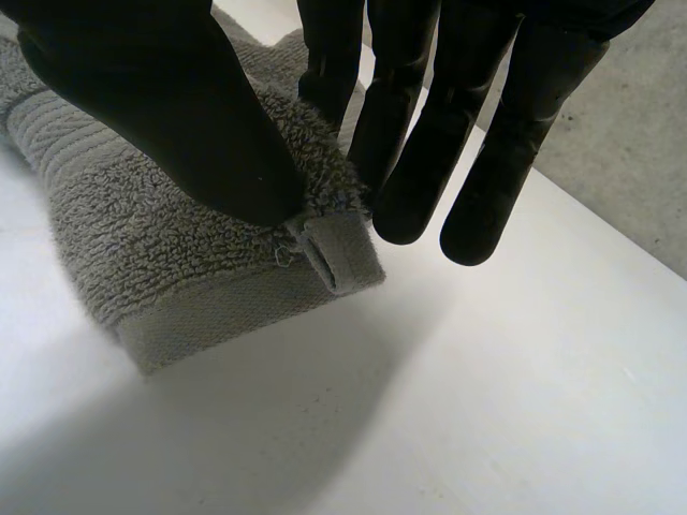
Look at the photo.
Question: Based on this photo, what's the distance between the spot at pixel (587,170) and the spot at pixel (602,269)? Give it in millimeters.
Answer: ~180 mm

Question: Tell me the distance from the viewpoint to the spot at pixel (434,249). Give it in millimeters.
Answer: ~342 mm

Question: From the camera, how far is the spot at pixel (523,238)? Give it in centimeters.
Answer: ~43.3 cm

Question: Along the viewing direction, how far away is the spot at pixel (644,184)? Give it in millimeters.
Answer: ~537 mm

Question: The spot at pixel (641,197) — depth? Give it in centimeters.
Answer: ~54.3 cm

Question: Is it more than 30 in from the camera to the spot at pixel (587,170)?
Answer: no

